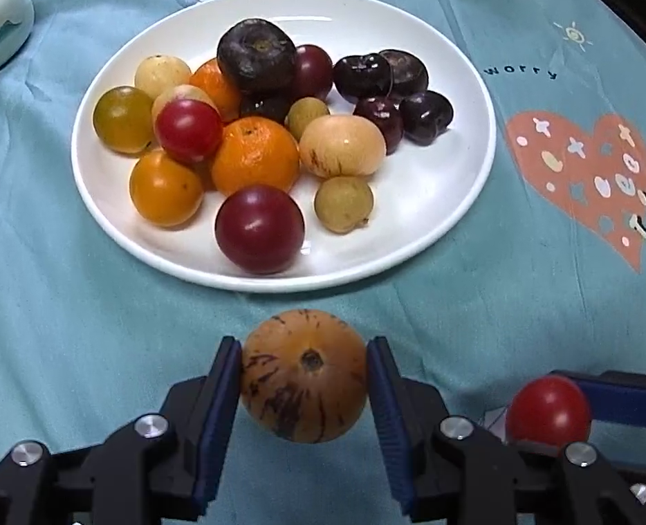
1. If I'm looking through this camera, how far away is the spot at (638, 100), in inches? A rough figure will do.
12 inches.
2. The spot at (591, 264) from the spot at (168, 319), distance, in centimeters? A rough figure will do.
25 centimeters.
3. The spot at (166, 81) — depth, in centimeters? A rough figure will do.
23 centimeters.
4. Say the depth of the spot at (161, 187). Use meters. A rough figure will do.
0.19 meters.
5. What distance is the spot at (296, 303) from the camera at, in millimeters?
202 millimeters.
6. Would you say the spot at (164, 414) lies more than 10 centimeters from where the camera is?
No.
